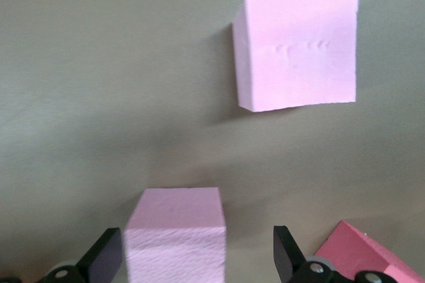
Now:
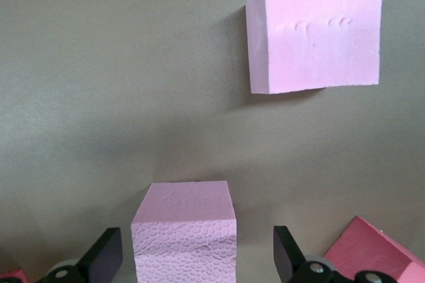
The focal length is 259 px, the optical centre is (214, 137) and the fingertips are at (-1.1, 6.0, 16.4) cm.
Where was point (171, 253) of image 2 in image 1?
[163, 258]
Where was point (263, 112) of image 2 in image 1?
[251, 124]
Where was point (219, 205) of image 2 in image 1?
[209, 212]
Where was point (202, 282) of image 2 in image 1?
out of view
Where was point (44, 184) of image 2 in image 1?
[42, 189]
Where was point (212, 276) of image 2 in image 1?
[200, 281]
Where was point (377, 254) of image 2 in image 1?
[359, 257]
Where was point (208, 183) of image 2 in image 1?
[200, 190]
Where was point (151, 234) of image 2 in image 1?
[145, 240]
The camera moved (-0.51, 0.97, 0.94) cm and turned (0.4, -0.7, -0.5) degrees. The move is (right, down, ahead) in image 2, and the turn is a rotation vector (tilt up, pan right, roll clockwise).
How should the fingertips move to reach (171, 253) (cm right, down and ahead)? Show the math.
In image 1: (163, 258)
Lens distortion: small
Without the rotation = (163, 258) rotated by (-0.4, 0.7, 0.5) degrees = (165, 259)
Shift in x = 165 - 171 = -6 px, too small to triangulate
Estimated depth: about 14.7 cm
Right of the camera = (x - centre x) * depth / focal length = (171 - 214) * 14.7 / 259 = -2.4 cm
Down from the camera = (y - centre y) * depth / focal length = (253 - 137) * 14.7 / 259 = 6.6 cm
From the fingertips = (right, down, depth) - fingertips = (-2.4, 6.6, 14.7) - (-1.1, 6.0, 16.4) = (-1.3, 0.6, -1.7) cm
Between the fingers? yes
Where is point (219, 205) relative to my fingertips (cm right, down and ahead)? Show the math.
In image 1: (209, 212)
Lens distortion: small
Without the rotation = (209, 212) rotated by (-0.4, 0.7, 0.5) degrees = (211, 214)
Shift in y = 214 - 205 = 9 px, too small to triangulate
Estimated depth: about 16.4 cm
Right of the camera = (x - centre x) * depth / focal length = (219 - 214) * 16.4 / 259 = 0.3 cm
Down from the camera = (y - centre y) * depth / focal length = (205 - 137) * 16.4 / 259 = 4.3 cm
From the fingertips = (right, down, depth) - fingertips = (0.3, 4.3, 16.4) - (-1.1, 6.0, 16.4) = (1.4, -1.7, 0.0) cm
Between the fingers? maybe
